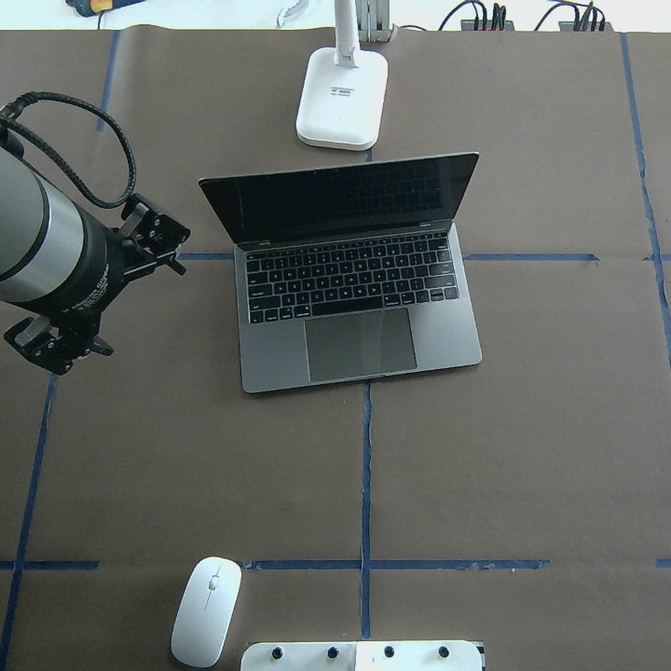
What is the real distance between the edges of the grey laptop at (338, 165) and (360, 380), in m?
0.306
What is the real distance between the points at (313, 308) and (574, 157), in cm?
44.8
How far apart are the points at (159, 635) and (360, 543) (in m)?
0.243
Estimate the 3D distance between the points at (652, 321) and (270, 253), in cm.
51.9
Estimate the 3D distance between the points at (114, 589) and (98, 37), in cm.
82.2
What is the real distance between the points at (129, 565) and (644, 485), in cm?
61.8
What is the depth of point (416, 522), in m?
0.773
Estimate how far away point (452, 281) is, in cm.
87.5
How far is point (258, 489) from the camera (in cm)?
78.9
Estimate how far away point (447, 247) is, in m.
0.894
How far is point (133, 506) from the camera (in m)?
0.774
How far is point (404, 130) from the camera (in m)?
0.975
